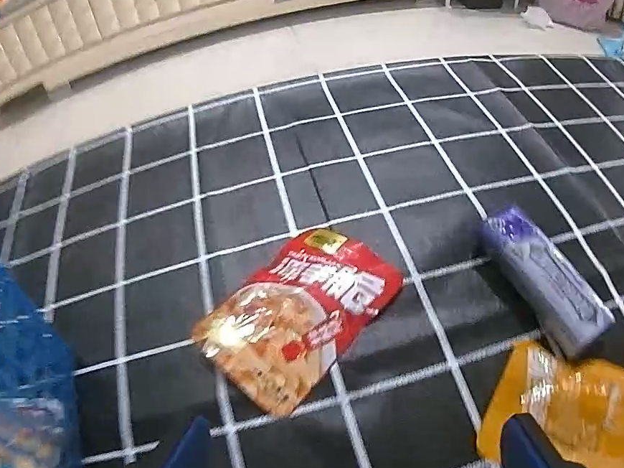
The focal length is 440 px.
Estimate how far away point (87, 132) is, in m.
1.001
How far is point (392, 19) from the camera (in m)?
1.223
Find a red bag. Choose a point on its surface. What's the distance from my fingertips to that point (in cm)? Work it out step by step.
Where the fingertips would meet: at (352, 410), depth ≈ 13.1 cm
Red bag: at (295, 316), depth ≈ 19.6 cm
Forward = object depth - fingertip depth = 19.6 - 13.1 = 6.5 cm
Right of the fingertips ≈ -2.5 cm
Down from the fingertips ≈ -2.6 cm
Distance = √(forward² + right² + down²) = √(6.5² + (-2.5)² + (-2.6)²) = 7.4 cm
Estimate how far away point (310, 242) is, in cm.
22.2
